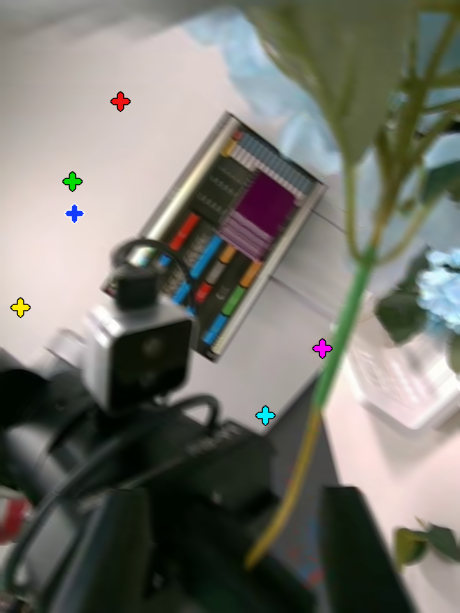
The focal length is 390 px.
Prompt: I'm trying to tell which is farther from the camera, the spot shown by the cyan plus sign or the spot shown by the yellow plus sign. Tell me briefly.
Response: Looks like the spot shown by the cyan plus sign.

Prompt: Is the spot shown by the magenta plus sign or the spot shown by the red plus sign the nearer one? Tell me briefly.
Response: Looks like the spot shown by the red plus sign.

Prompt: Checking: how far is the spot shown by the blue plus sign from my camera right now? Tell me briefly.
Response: About 7.2 ft from the camera.

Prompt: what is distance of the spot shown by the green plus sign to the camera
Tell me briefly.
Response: Depth: 7.1 ft.

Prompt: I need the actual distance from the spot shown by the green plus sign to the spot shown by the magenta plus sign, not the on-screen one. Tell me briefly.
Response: About 6.0 ft, straight-line.

